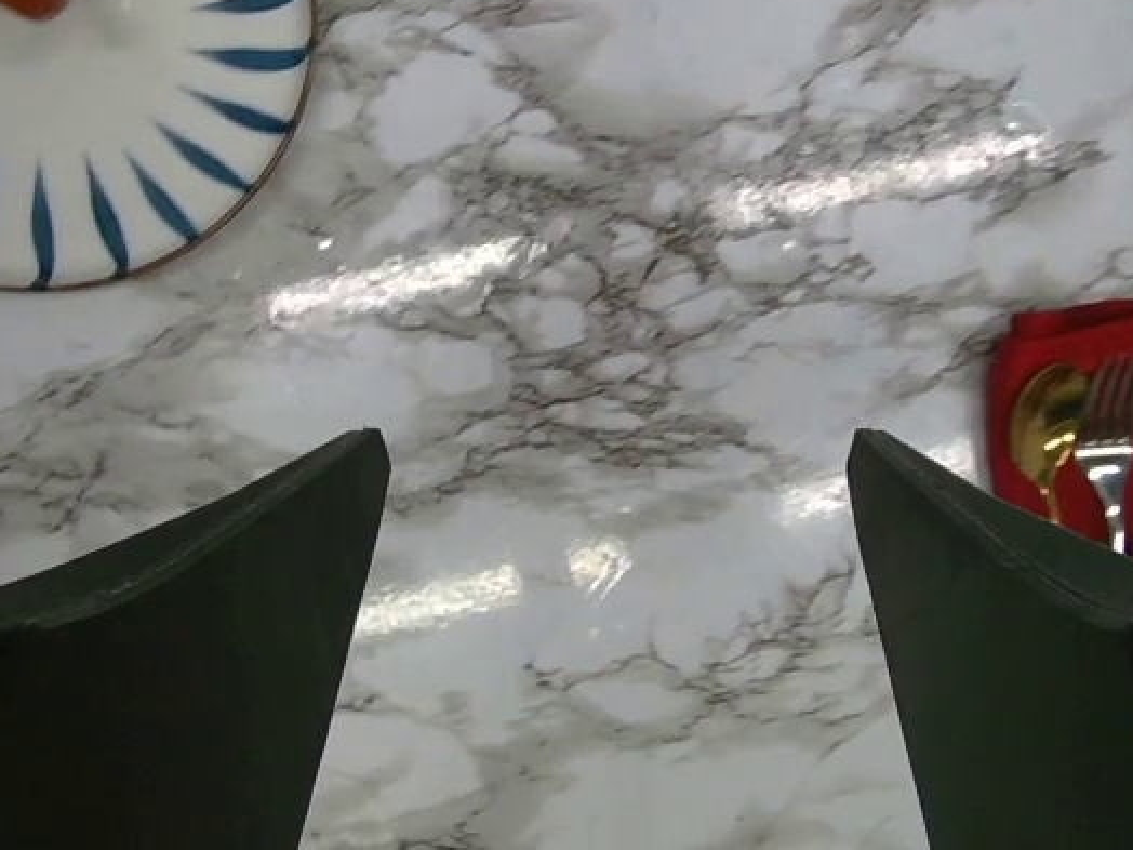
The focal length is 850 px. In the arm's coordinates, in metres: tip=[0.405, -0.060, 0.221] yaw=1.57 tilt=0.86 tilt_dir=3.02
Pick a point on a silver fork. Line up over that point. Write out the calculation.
Silver fork: at (1103, 450)
Going straight down, the gripper lands at: (560, 374)
Offset right in the image ≈ 0.236 m
Offset up in the image ≈ -0.035 m
Image right, in the arm's axes = (cos(yaw), sin(yaw)) = (cos(1.57), sin(1.57)) = (0.001, 1.000)
Image up, in the arm's axes = (-sin(yaw), cos(yaw)) = (-1.000, 0.001)
Move = offset right × image right + offset up × image up = 0.236 × (0.001, 1.000) + (-0.035) × (-1.000, 0.001) = (0.035, 0.236) m
Target = tip + move = (0.405, -0.060) + (0.035, 0.236) = (0.440, 0.176) m
Distance to move = √(0.035² + 0.236²) = 0.239 m
Lined up to begin with (within 0.02 m)? 0.239 ≥ 0.02, so no
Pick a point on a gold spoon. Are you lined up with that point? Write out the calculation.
Gold spoon: at (1045, 418)
Going straight down, the gripper lands at: (560, 374)
Offset right in the image ≈ 0.204 m
Offset up in the image ≈ -0.020 m
Image right, in the arm's axes = (cos(yaw), sin(yaw)) = (cos(1.57), sin(1.57)) = (0.001, 1.000)
Image up, in the arm's axes = (-sin(yaw), cos(yaw)) = (-1.000, 0.001)
Move = offset right × image right + offset up × image up = 0.204 × (0.001, 1.000) + (-0.020) × (-1.000, 0.001) = (0.020, 0.204) m
Target = tip + move = (0.405, -0.060) + (0.020, 0.204) = (0.425, 0.144) m
Distance to move = √(0.020² + 0.204²) = 0.205 m
Lined up (within 0.02 m)? 0.205 ≥ 0.02, so no
